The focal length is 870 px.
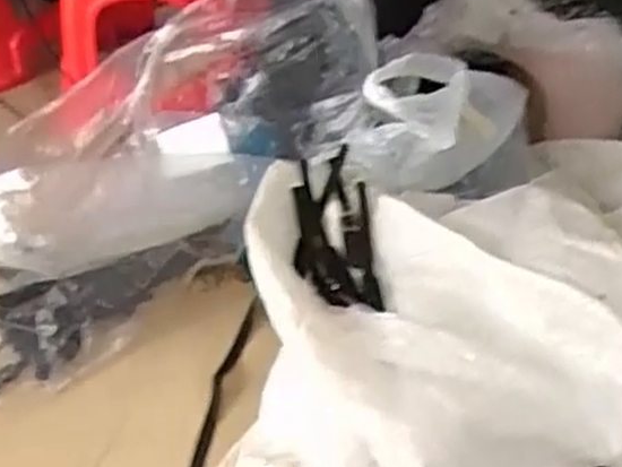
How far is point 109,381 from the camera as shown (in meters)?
0.897

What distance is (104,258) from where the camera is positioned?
909 mm

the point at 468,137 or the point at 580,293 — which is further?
the point at 468,137

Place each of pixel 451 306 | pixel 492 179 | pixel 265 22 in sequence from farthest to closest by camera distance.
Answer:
pixel 492 179, pixel 265 22, pixel 451 306

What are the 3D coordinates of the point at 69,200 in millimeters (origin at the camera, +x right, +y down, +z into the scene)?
(-253, -34, 897)

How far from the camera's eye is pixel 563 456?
2.124 ft

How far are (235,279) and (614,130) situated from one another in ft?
1.613

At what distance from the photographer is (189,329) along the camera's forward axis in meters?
0.925

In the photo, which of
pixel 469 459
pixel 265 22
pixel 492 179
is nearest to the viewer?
pixel 469 459

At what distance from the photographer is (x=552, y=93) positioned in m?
1.046

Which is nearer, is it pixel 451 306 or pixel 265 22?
pixel 451 306

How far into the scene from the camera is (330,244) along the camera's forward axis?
2.641 ft

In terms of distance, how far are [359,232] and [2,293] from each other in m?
0.383

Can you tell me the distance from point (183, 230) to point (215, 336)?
0.122 meters

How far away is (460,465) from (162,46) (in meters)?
0.535

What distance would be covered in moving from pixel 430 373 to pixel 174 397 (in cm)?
30.4

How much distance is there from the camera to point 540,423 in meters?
0.658

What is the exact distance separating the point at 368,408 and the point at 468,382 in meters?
0.086

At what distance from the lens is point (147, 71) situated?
0.957 m

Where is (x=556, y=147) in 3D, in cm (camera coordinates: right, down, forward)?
(29.3, -10.3, 107.9)

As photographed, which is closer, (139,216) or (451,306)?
(451,306)

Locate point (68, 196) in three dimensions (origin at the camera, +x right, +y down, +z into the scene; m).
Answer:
(-0.254, -0.039, 0.898)

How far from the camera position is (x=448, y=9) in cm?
106.9
